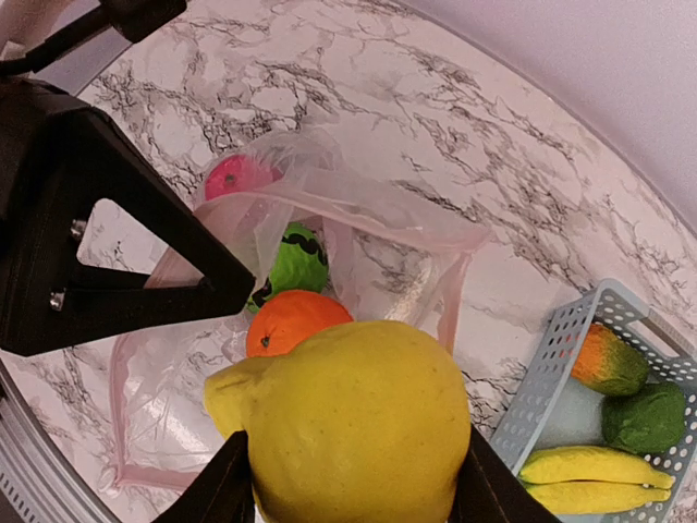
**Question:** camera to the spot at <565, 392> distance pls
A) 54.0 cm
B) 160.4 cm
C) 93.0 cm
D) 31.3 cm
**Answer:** D

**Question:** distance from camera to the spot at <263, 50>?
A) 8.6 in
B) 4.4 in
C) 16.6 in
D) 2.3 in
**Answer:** C

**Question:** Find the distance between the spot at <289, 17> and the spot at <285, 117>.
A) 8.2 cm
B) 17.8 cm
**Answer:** B

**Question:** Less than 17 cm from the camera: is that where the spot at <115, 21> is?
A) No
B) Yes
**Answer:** B

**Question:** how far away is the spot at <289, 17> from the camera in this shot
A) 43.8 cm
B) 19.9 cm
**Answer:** A

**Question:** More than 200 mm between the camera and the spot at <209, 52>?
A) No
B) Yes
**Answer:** B

